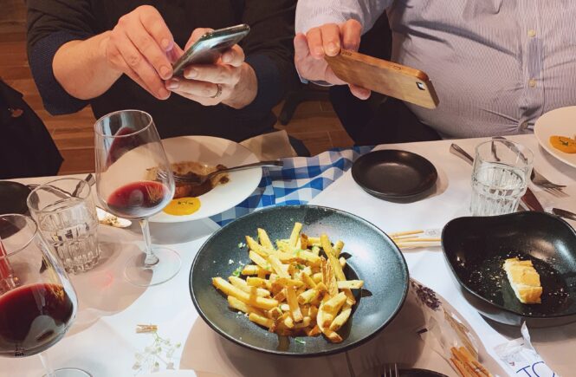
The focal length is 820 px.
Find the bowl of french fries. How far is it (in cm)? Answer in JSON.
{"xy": [299, 280], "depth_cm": 94.1}
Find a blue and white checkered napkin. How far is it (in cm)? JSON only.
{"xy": [295, 181], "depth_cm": 122.7}
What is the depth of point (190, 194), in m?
1.166
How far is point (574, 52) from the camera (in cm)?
139.2
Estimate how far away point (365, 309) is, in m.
0.951
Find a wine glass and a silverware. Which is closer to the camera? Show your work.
Wine glass: at (136, 186), depth: about 100.1 cm
Silverware: at (212, 174), depth: about 119.2 cm
Compare the depths: 100.1 < 119.2
Closer: wine glass
